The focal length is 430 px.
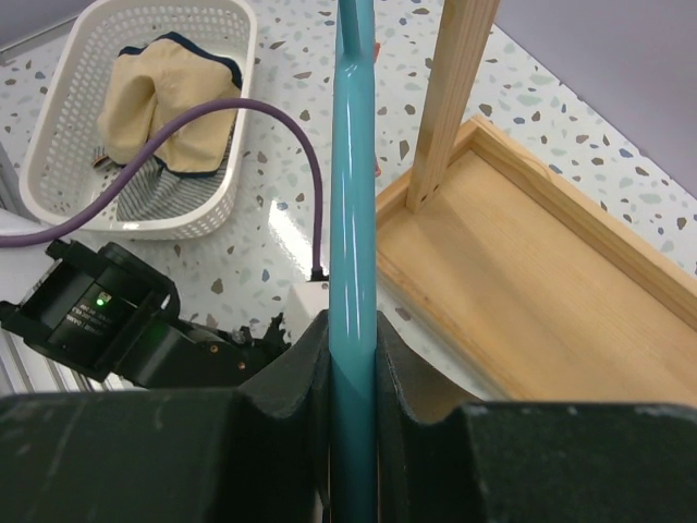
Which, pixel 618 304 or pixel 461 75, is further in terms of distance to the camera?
pixel 618 304

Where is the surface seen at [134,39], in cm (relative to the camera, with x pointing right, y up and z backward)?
(-31.8, 32.6, -60.5)

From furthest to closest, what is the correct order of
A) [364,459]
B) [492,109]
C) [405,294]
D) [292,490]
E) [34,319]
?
[492,109] → [405,294] → [34,319] → [364,459] → [292,490]

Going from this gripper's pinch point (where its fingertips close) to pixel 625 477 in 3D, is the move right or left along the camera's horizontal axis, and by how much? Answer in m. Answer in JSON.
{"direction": "right", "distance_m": 0.020}

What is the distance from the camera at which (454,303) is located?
1.633 ft

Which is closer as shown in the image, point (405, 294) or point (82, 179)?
point (405, 294)

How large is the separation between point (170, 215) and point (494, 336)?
412 mm

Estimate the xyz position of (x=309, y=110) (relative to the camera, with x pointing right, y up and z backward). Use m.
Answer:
(-0.067, 0.222, -0.603)

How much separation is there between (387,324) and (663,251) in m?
0.544

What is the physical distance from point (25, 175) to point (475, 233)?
51.8cm

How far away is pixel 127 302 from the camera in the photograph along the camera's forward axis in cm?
28.9

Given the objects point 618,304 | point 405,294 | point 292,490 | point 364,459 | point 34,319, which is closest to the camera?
point 292,490

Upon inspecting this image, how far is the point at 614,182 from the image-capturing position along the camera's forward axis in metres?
0.557

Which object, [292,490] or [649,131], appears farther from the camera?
[649,131]

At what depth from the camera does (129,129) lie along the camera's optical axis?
494mm

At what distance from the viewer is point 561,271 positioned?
509 millimetres

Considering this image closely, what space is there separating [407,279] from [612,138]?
371mm

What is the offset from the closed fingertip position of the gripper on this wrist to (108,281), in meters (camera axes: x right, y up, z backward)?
(-0.162, 0.009, -0.129)

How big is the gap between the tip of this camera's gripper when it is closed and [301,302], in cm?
20.2

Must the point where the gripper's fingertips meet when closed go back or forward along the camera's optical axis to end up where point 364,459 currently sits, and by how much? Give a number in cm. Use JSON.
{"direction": "back", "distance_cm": 5.0}

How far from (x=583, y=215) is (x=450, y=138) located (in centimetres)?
19.3

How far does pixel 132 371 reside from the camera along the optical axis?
263 millimetres

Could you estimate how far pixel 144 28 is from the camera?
1.971ft

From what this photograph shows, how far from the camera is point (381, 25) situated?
0.660m

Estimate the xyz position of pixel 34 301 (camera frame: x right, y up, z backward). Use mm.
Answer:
(-196, -20, -257)

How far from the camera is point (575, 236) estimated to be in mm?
525

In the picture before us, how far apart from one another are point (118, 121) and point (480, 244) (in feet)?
1.471
